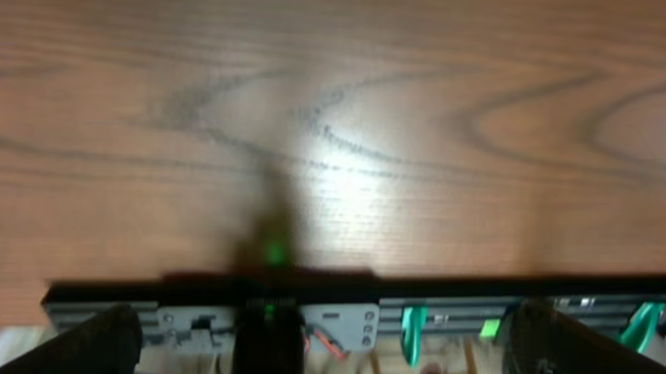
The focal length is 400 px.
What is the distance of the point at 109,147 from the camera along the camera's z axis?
287 millimetres

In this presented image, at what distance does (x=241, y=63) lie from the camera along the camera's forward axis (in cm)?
26.1

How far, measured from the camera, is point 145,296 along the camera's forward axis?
0.36 meters

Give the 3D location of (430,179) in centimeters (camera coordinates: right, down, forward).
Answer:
(7.8, -0.6, 31.6)

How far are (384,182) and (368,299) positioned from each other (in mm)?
116

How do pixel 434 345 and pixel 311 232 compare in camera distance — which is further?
pixel 434 345

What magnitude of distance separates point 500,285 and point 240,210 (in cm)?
25.6

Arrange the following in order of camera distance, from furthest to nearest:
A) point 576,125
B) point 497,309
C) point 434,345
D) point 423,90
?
point 434,345 → point 497,309 → point 576,125 → point 423,90

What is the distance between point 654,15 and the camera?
257 mm

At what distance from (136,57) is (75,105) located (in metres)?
0.06

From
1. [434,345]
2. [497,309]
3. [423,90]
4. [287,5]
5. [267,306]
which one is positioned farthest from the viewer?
[434,345]

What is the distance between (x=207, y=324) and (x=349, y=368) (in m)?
0.15

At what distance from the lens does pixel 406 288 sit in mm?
374

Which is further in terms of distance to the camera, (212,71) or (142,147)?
(142,147)

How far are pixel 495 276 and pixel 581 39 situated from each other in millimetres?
217

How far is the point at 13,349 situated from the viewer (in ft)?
1.29

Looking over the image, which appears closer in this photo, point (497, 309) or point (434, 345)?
point (497, 309)

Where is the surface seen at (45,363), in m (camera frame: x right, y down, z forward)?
(-0.049, 0.030, 0.066)

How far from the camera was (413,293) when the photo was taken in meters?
0.37

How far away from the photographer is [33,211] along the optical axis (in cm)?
31.3

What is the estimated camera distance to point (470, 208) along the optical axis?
333 millimetres

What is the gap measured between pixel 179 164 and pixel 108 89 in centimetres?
7.0

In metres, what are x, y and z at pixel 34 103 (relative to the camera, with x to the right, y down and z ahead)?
(-0.206, -0.057, 0.266)
